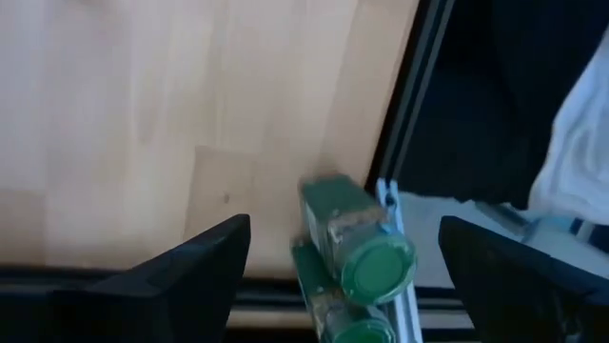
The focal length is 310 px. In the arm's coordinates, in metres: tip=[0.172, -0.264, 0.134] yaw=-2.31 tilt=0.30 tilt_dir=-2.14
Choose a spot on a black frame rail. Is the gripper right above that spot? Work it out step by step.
Black frame rail: at (404, 143)
Spot straight below the gripper: (268, 149)
Offset right in the picture ≈ 0.110 m
Offset up in the picture ≈ 0.001 m
Picture right, in the arm's axes = (cos(yaw), sin(yaw)) = (cos(-2.31), sin(-2.31)) = (-0.674, -0.739)
Picture up, in the arm's axes = (-sin(yaw), cos(yaw)) = (0.739, -0.674)
Move = offset right × picture right + offset up × picture up = 0.110 × (-0.674, -0.739) + 0.001 × (0.739, -0.674) = (-0.073, -0.082) m
Goal = tip + move = (0.172, -0.264) + (-0.073, -0.082) = (0.099, -0.346) m
Distance to move = √((-0.073)² + (-0.082)²) = 0.110 m
Lined up (within 0.02 m)? 0.110 ≥ 0.02, so no
